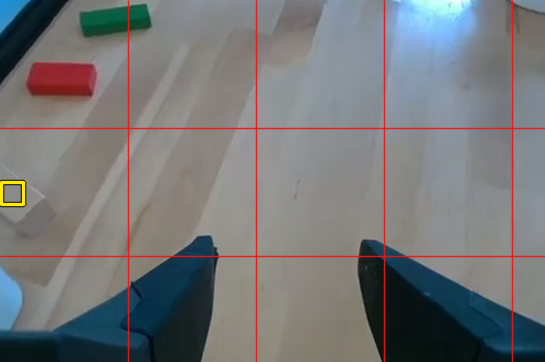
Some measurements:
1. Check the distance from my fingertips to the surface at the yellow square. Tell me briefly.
11.3 inches from the fingertips.
